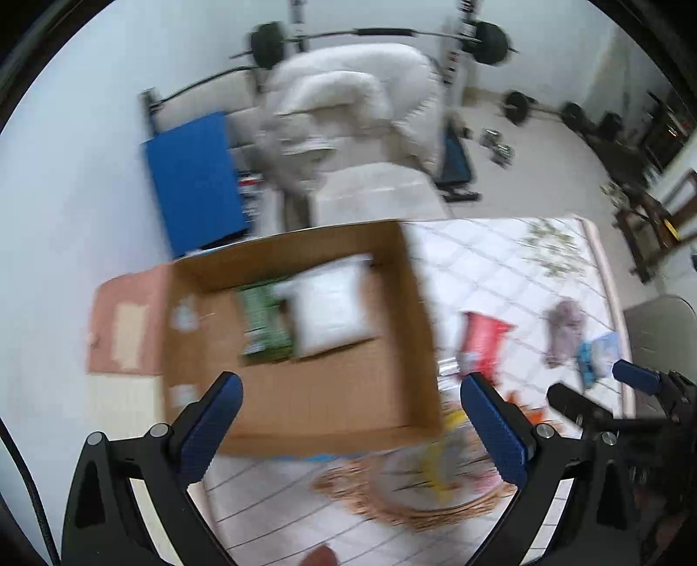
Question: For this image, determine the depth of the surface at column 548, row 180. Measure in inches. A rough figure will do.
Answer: approx. 50 inches

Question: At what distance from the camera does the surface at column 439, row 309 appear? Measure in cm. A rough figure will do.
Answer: approx. 37 centimeters

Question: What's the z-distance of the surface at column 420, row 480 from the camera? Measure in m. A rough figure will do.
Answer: approx. 0.30 meters

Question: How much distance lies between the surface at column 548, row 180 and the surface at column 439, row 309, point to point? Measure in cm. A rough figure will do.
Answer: approx. 165 centimeters

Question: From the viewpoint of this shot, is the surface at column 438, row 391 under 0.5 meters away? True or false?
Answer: true

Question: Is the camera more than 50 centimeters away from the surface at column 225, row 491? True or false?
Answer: false

